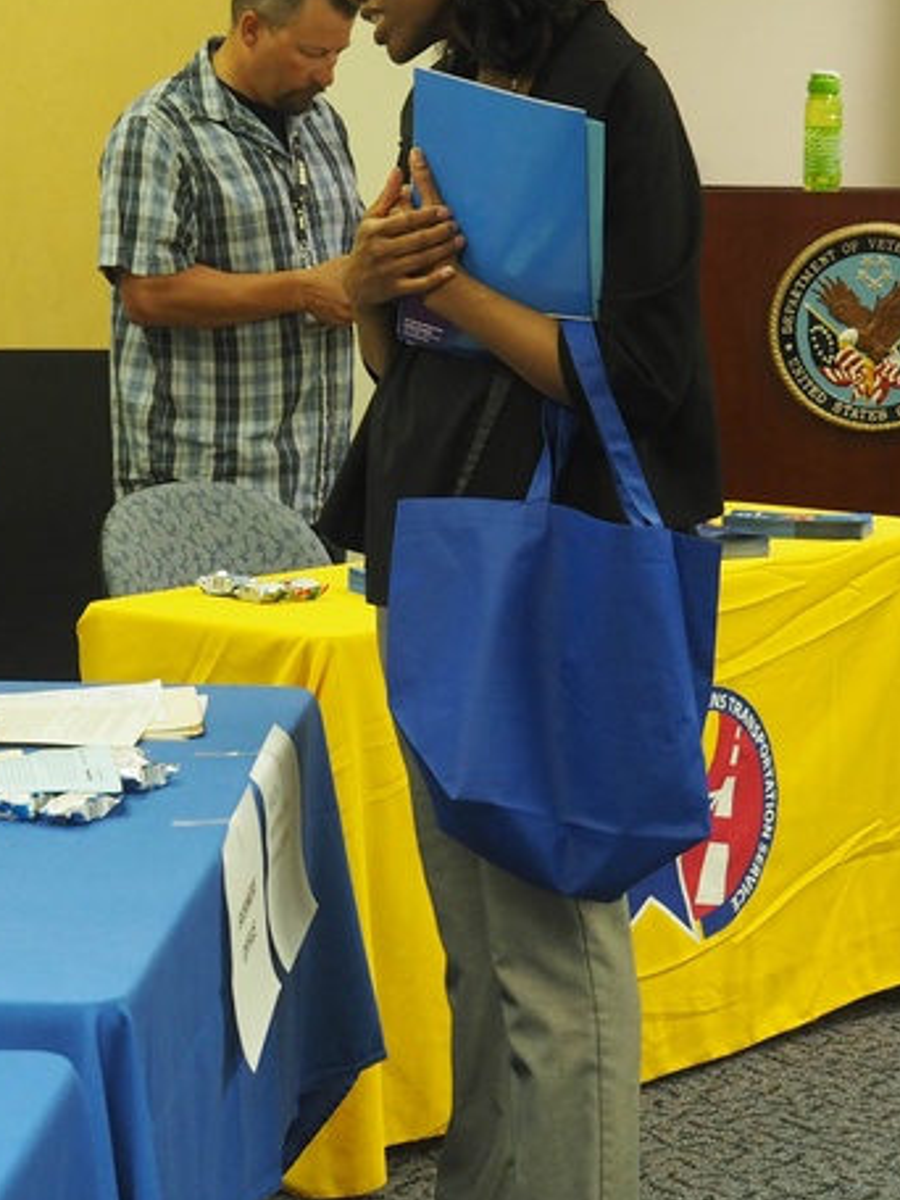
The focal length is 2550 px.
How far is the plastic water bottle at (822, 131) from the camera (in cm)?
486.7
